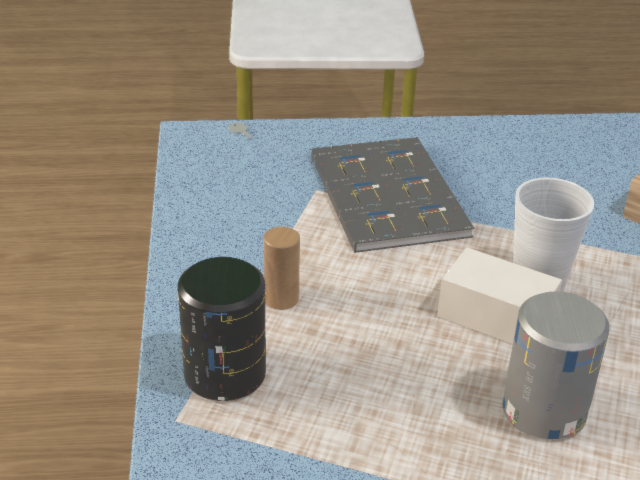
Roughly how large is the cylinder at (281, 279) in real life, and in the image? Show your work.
True size ≈ 8.3 cm
Edge pixels: (281, 226), (281, 309)
Size in pixels = 309 − 226 = 83 px
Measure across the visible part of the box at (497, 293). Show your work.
True size ≈ 7.4 cm
Edge pixels: (484, 333), (508, 262)
Size in pixels = √((508 − 484)² + (333 − 262)²) = 75 px
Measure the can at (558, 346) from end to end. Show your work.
True size ≈ 12.5 cm
Edge pixels: (540, 437), (569, 293)
Size in pixels = √((569 − 540)² + (437 − 293)²) = 147 px
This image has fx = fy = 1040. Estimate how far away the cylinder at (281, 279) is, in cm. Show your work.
Distance = focal length × true size / size in pixels = 1040 × 8.3 / 83 = 104.0 cm
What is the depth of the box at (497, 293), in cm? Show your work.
Distance = focal length × true size / size in pixels = 1040 × 7.4 / 75 = 102.6 cm
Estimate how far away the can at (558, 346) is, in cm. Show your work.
Distance = focal length × true size / size in pixels = 1040 × 12.5 / 147 = 88.4 cm
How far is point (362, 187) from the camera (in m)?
1.178
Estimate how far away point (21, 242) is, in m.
2.500
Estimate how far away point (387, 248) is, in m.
1.106
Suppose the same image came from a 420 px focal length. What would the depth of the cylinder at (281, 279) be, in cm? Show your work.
Distance = focal length × true size / size in pixels = 420 × 8.3 / 83 = 42.0 cm
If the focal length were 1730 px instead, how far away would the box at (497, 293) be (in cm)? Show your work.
Distance = focal length × true size / size in pixels = 1730 × 7.4 / 75 = 170.7 cm
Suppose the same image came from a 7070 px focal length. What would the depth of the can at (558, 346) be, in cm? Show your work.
Distance = focal length × true size / size in pixels = 7070 × 12.5 / 147 = 601.2 cm
